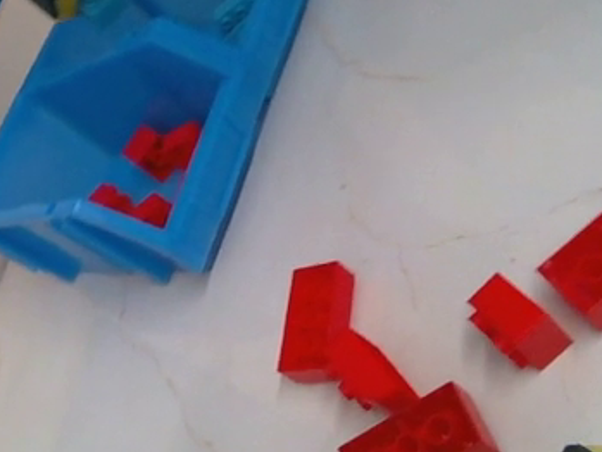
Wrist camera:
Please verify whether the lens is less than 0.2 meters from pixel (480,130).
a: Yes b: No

b: No

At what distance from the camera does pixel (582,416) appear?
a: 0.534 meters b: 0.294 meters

b: 0.294 meters

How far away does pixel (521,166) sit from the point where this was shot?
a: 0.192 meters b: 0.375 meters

b: 0.375 meters

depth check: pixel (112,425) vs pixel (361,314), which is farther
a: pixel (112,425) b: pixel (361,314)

a: pixel (112,425)

